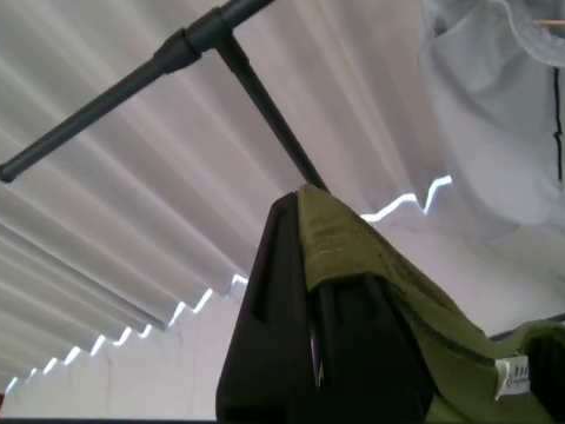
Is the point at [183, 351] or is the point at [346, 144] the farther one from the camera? Farther: the point at [183, 351]
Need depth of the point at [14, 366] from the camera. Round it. Roughly 2.1 metres.
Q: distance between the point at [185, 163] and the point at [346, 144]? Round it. That's roughly 0.6 metres.
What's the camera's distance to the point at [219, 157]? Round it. Estimated at 1.3 metres.
